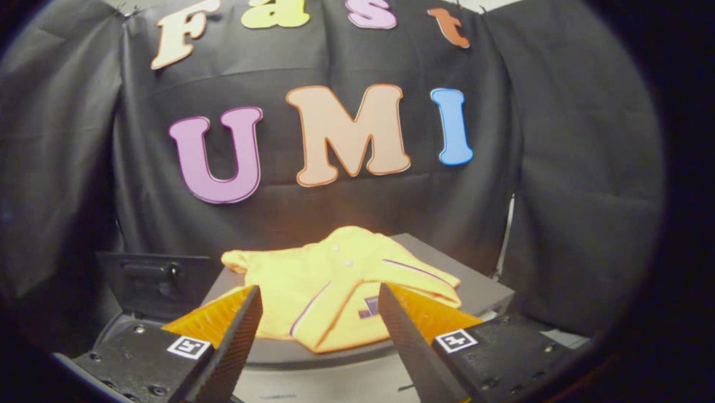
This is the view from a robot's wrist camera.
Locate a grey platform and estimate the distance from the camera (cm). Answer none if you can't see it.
x=477, y=288, 25.7 centimeters

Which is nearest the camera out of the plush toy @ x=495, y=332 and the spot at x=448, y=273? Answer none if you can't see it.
none

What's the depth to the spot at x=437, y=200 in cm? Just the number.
77.3

